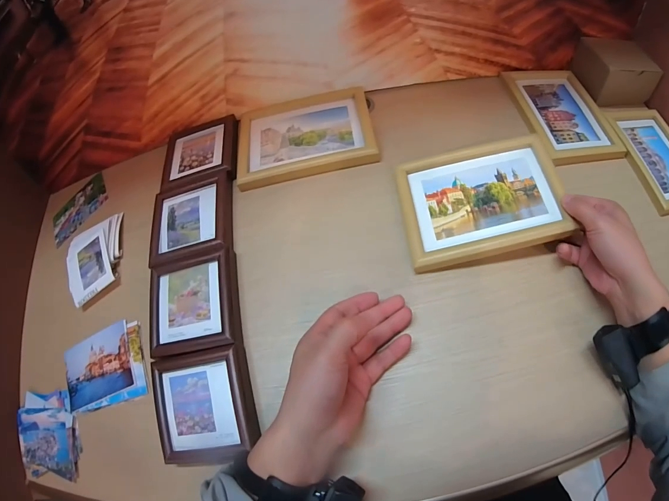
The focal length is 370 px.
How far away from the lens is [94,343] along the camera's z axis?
0.428 m

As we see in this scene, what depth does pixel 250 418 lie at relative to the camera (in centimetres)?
34.1

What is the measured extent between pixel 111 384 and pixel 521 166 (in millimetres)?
596

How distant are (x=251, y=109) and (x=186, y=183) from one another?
0.158m

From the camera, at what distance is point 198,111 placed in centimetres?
52.5

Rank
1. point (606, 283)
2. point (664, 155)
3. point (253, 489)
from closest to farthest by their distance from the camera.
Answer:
point (253, 489)
point (606, 283)
point (664, 155)

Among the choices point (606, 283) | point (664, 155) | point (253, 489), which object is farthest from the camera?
point (664, 155)

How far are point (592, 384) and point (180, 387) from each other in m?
0.447

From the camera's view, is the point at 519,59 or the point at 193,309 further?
the point at 519,59

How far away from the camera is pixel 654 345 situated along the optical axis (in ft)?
0.794

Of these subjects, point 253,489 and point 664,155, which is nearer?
point 253,489

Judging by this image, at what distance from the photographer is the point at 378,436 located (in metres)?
0.314

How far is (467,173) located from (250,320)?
31.0 centimetres

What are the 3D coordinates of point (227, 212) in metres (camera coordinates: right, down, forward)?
(-0.143, -0.049, 0.468)

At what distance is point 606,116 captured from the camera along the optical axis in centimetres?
43.2

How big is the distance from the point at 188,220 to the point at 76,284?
219mm

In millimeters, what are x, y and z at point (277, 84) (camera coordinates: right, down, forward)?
(-93, -251, 511)

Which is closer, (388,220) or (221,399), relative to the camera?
(221,399)

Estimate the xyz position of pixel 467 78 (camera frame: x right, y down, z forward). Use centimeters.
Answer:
(21.0, -28.6, 52.1)

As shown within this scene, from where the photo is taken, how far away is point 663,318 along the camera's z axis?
23.9 centimetres

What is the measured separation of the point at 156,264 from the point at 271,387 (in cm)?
22.0

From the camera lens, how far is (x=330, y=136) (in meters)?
0.503

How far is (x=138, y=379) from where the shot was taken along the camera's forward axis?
393mm
